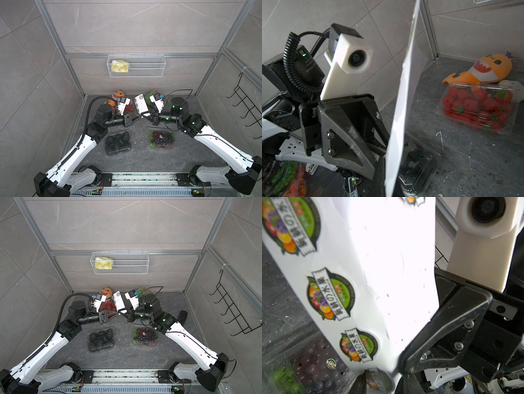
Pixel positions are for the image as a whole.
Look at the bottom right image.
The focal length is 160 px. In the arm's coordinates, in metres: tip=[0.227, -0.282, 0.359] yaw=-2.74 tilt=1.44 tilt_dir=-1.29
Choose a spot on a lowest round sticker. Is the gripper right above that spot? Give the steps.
Lowest round sticker: at (377, 380)
Spot straight below the gripper: (385, 384)
Gap right in the image: about -0.007 m
Gap up in the image: about -0.001 m
Image right, in the arm's axes = (cos(yaw), sin(yaw)) = (cos(-2.74), sin(-2.74)) = (-0.920, -0.391)
Image up, in the arm's axes = (-sin(yaw), cos(yaw)) = (0.391, -0.920)
Move = gap right * image right + gap up * image up = -0.007 * (-0.920, -0.391) + (-0.001) * (0.391, -0.920) = (0.006, 0.004) m
New position = tip + move = (0.227, -0.282) + (0.006, 0.004) = (0.233, -0.278) m
Distance to move = sqrt(0.006^2 + 0.004^2) = 0.007 m
Lined up (within 0.02 m)? 0.007 < 0.02, so yes
